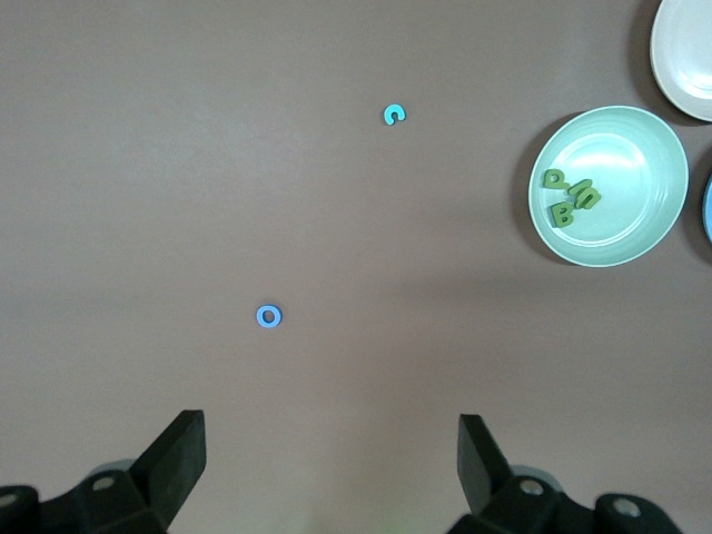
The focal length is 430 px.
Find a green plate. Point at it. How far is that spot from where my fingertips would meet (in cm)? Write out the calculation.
Where the fingertips would meet: at (332, 434), depth: about 16.4 cm
Green plate: at (619, 147), depth: about 53.9 cm
Forward = object depth - fingertip depth = 53.9 - 16.4 = 37.5 cm
Right of the fingertips: about 33.8 cm
Down from the fingertips: about -21.9 cm
Total distance = sqrt(forward^2 + right^2 + down^2) = sqrt(37.5^2 + 33.8^2 + (-21.9)^2) = 55.0 cm
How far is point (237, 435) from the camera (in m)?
0.634
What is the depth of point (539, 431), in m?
0.630
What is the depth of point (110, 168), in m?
0.551
